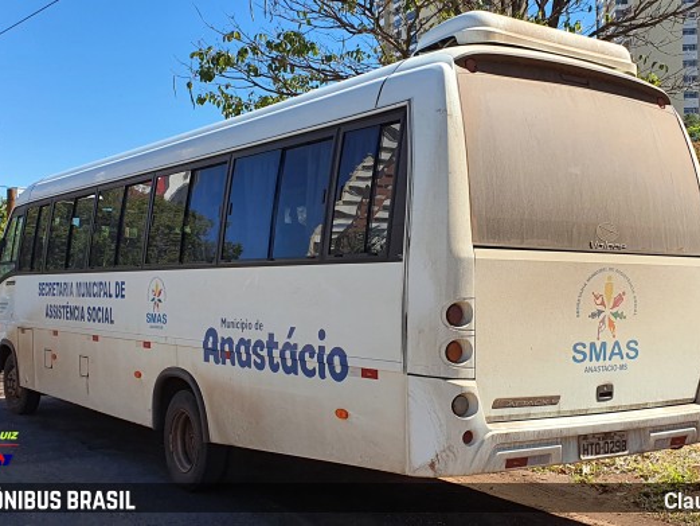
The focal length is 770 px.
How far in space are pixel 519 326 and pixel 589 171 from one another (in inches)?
48.2

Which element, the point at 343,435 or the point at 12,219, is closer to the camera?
the point at 343,435

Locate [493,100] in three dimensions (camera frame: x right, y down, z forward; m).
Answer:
(0.90, -1.02, 4.82)

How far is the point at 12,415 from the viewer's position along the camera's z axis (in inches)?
413

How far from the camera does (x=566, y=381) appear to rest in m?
4.77

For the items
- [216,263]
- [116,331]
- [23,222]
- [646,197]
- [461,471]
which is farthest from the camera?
[23,222]

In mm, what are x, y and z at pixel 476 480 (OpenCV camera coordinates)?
(1128, 1943, 6882)

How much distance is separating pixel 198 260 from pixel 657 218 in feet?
12.1

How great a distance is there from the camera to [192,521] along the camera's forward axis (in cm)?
573

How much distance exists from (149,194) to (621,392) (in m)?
4.74

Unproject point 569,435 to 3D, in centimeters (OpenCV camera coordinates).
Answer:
(134, 105, 470)

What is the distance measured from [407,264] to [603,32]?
293 inches

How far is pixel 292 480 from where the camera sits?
696 cm

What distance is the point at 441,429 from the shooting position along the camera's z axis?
4.36 m

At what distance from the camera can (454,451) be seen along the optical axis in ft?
14.3

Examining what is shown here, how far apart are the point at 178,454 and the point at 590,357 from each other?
3734 mm

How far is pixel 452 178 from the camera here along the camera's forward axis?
4476 mm

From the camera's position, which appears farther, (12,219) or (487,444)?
(12,219)

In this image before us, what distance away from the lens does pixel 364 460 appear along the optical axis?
4.84 m

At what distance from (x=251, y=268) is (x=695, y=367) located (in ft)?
10.9

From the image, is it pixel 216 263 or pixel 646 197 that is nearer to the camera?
pixel 646 197

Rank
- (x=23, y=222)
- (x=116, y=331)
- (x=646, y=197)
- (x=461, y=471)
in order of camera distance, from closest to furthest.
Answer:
(x=461, y=471) < (x=646, y=197) < (x=116, y=331) < (x=23, y=222)

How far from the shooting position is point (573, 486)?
21.6ft
